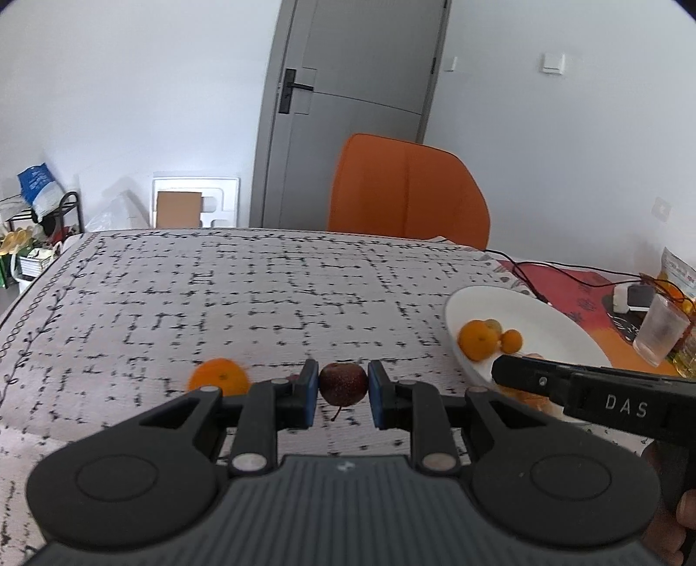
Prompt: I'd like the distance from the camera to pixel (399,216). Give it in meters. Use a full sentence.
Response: The camera is separated from pixel (399,216) by 0.803 m.

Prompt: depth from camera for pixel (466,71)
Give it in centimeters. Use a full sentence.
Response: The camera is separated from pixel (466,71) by 121.9 cm.

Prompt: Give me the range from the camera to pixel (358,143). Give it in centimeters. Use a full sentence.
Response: The camera is separated from pixel (358,143) by 69.9 cm.

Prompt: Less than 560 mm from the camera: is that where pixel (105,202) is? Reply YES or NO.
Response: NO

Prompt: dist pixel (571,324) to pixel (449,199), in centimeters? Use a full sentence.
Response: As the crow flies, pixel (571,324) to pixel (449,199) is 58.2 cm.

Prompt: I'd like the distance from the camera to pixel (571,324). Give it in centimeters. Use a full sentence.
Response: Pixel (571,324) sits 32.0 cm from the camera.

